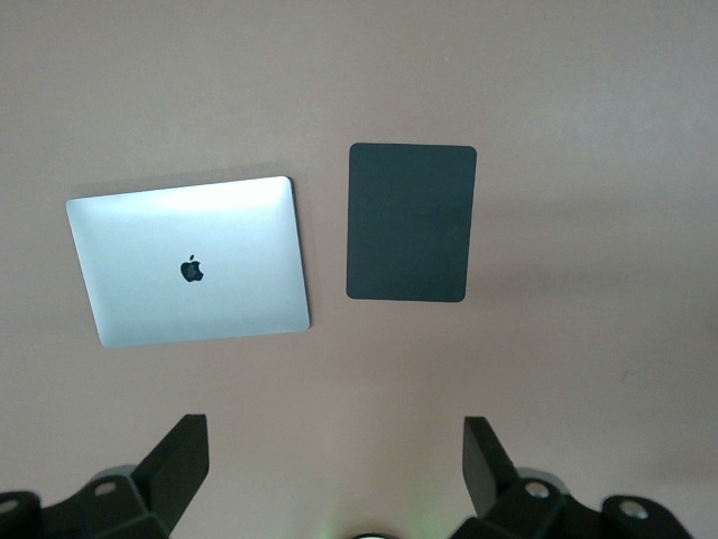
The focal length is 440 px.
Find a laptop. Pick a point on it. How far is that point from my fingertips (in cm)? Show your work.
Where the fingertips would meet: pixel (335, 438), depth ≈ 16.4 cm
Laptop: pixel (195, 263), depth ≈ 59.2 cm
Ahead = object depth − fingertip depth = 59.2 − 16.4 = 42.8 cm
Right of the fingertips ≈ -21.7 cm
Down from the fingertips ≈ -7.7 cm
Straight-line distance = √(ahead² + right² + down²) = √(42.8² + (-21.7)² + (-7.7)²) = 48.6 cm
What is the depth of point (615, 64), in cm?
53.6
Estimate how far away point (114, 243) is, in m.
0.59
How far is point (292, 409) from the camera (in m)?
0.65
